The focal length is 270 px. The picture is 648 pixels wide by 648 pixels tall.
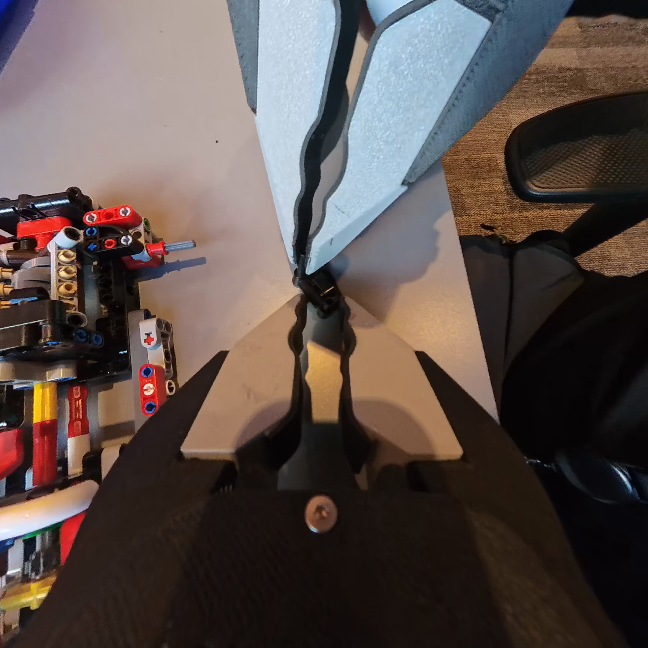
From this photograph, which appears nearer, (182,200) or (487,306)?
(182,200)

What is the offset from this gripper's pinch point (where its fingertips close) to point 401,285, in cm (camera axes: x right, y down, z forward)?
(4.5, -0.7, 0.7)

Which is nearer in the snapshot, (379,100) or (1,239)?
(379,100)

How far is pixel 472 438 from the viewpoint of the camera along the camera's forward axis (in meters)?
0.07

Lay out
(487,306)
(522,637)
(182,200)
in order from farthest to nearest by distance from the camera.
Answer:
(487,306) > (182,200) > (522,637)

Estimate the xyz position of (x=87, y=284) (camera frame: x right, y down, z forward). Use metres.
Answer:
(-0.119, -0.020, 0.137)

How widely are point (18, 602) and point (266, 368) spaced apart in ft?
0.41

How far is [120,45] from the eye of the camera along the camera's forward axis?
197mm

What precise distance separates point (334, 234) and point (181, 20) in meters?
0.24

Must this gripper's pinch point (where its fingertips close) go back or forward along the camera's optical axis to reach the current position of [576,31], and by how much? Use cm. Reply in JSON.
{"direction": "forward", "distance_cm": 98.4}

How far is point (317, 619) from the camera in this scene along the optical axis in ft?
0.13

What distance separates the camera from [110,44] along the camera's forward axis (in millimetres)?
197

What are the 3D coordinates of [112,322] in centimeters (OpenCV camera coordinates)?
(-10.8, -0.1, 13.9)

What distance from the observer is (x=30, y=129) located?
179 mm

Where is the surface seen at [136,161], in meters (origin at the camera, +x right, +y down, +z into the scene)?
(-0.121, -0.105, 0.175)

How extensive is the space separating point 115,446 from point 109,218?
0.11 meters

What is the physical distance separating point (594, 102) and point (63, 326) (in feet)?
1.22

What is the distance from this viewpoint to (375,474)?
71mm

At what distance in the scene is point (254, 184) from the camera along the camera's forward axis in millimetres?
173

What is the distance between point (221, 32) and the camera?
0.663 ft

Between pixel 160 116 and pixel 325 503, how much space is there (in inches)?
9.63

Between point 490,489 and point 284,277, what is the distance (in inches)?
5.22

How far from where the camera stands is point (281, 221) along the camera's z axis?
0.407 feet

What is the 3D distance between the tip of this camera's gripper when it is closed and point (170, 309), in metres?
0.09

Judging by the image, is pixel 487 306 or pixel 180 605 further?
pixel 487 306

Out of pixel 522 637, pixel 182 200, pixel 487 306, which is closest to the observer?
pixel 522 637

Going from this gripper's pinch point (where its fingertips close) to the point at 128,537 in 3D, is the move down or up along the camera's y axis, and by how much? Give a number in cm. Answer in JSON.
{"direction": "down", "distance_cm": 5.4}
